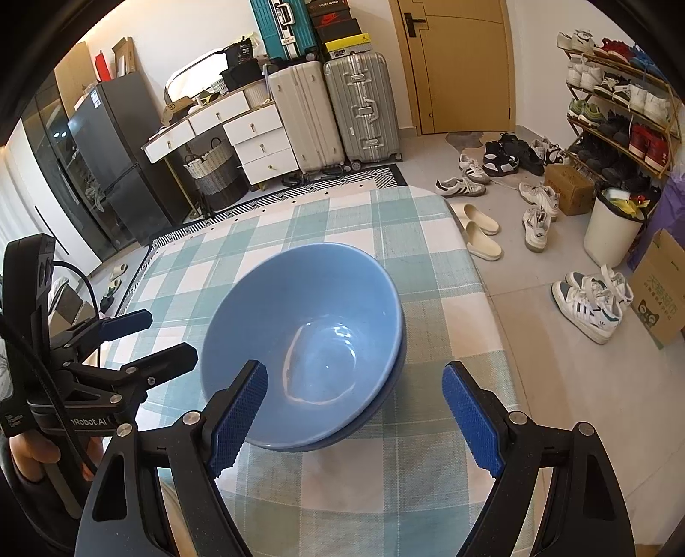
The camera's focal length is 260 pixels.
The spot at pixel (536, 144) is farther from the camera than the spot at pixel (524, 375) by 65 cm.
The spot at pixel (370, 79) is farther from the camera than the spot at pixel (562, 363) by 52 cm.
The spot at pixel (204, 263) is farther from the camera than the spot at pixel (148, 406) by 19 cm.
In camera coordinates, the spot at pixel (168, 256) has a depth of 57 cm.
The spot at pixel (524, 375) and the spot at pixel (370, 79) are 163 cm apart.
